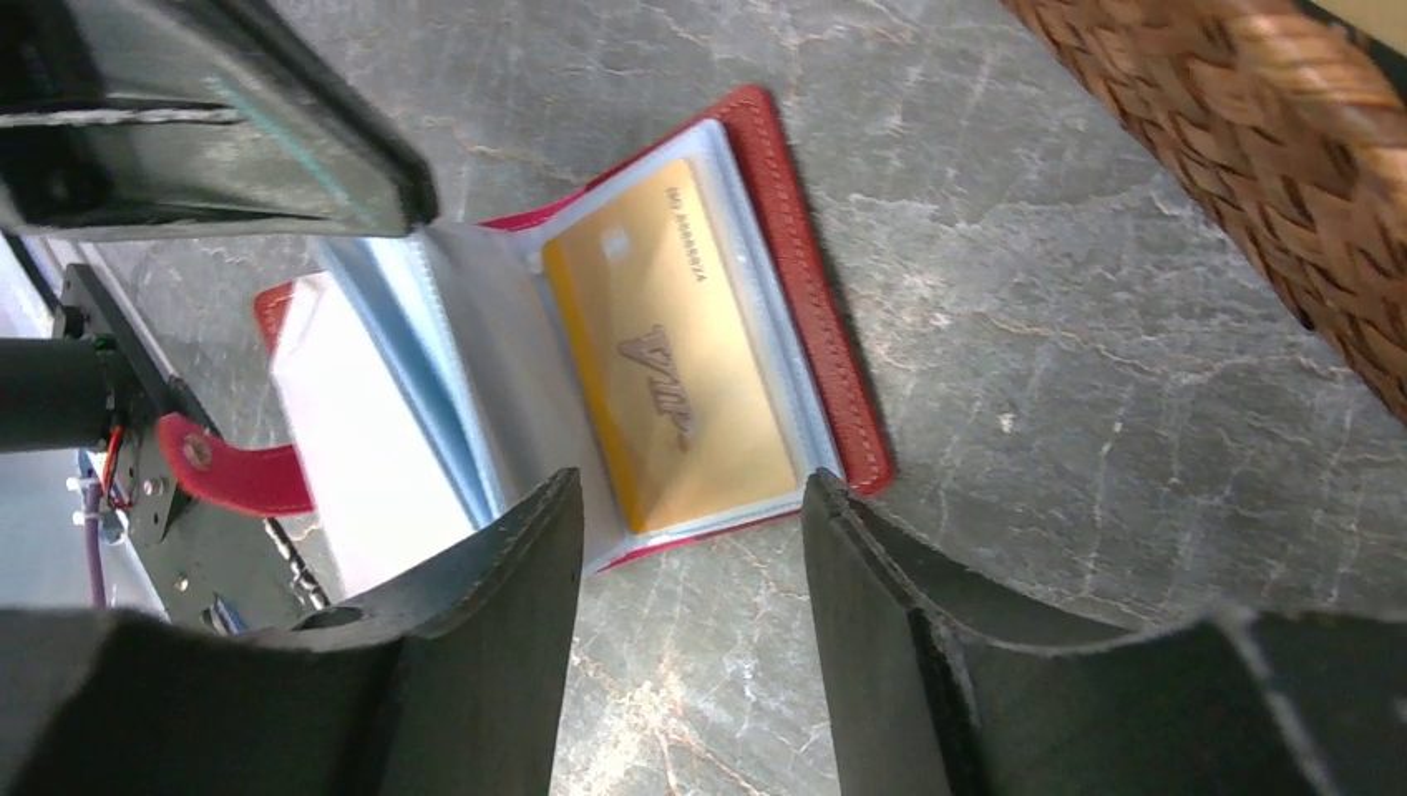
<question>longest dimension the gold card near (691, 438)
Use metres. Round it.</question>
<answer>0.09 m</answer>
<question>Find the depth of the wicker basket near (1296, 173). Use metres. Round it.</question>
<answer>0.08 m</answer>
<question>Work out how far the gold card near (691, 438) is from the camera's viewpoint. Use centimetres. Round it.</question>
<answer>18 cm</answer>
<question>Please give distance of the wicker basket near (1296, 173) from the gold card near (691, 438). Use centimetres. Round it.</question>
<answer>13 cm</answer>
